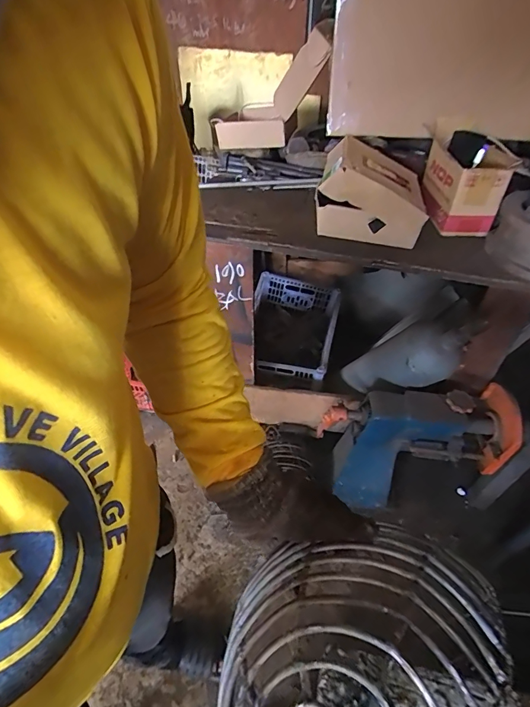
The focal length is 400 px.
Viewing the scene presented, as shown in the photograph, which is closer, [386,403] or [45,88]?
[45,88]

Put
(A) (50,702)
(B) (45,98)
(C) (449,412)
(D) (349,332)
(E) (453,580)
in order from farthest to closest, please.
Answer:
(D) (349,332), (C) (449,412), (E) (453,580), (A) (50,702), (B) (45,98)

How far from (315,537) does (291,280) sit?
1.278 m

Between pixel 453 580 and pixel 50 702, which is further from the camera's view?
pixel 453 580

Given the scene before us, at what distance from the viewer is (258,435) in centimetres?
37.3

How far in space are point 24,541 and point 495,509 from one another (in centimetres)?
142.0

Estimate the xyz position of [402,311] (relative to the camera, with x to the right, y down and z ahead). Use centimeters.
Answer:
(52.2, -16.1, 151.5)

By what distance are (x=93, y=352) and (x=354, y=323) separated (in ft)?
5.168

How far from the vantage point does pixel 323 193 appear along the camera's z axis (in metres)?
0.827

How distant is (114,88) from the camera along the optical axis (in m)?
0.180

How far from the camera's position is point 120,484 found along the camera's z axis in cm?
24.9

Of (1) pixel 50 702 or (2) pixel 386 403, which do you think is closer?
(1) pixel 50 702

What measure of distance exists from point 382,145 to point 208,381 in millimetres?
1104

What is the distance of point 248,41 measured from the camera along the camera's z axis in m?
1.515

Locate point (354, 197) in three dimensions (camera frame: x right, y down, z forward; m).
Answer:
(0.175, -0.306, 0.783)

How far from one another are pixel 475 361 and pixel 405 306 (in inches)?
15.96

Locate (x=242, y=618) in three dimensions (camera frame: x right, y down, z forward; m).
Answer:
(-0.019, 0.218, 0.329)

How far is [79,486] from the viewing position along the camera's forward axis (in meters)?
0.222

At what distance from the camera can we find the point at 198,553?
114.2 cm

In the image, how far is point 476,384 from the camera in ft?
3.716

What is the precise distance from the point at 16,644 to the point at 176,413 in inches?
8.02

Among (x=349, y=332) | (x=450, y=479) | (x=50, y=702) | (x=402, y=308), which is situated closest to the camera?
(x=50, y=702)

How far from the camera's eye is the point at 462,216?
2.962 feet
